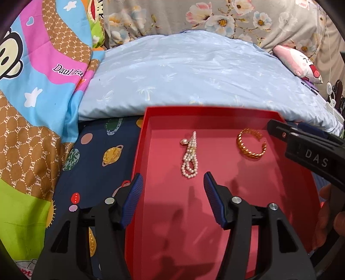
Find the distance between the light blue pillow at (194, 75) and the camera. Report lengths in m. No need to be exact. About 0.29 metres.
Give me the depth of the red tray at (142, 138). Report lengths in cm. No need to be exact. The red tray at (142, 138) sits about 16 centimetres away.
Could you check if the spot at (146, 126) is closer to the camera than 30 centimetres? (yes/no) yes
